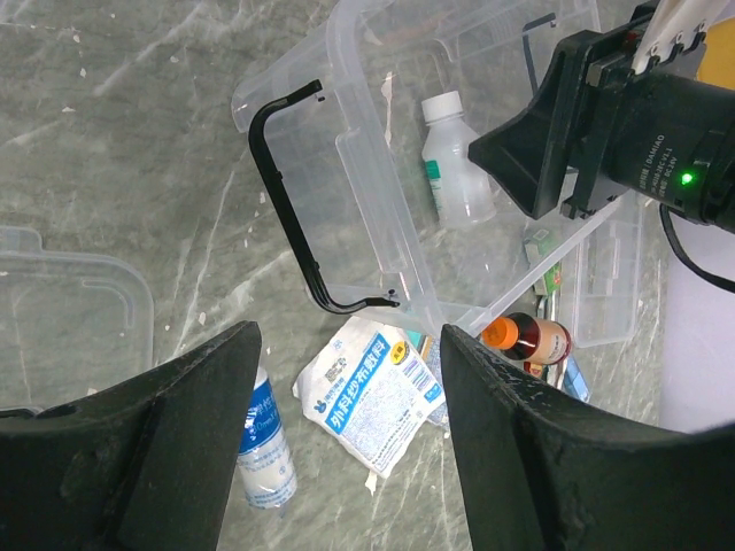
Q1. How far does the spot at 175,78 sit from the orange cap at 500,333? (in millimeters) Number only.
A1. 312

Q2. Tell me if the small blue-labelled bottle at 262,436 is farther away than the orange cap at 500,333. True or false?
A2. false

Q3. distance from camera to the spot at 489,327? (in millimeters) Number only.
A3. 402

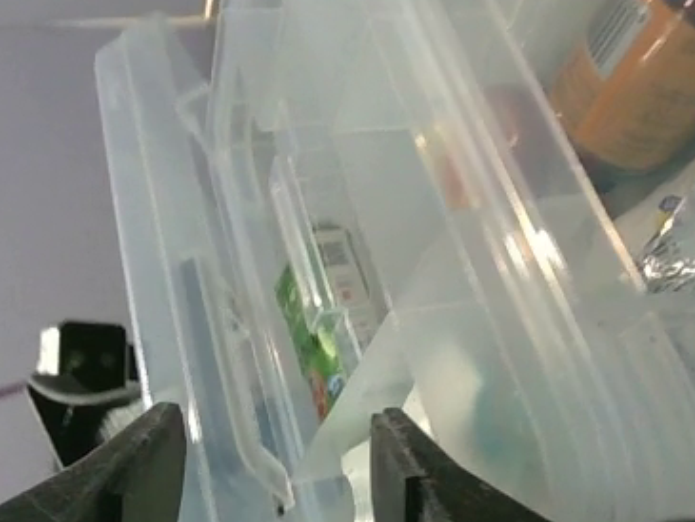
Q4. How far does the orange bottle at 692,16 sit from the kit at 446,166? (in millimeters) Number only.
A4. 108

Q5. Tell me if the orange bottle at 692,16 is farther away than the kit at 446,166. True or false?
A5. true

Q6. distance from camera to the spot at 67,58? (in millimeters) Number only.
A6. 884

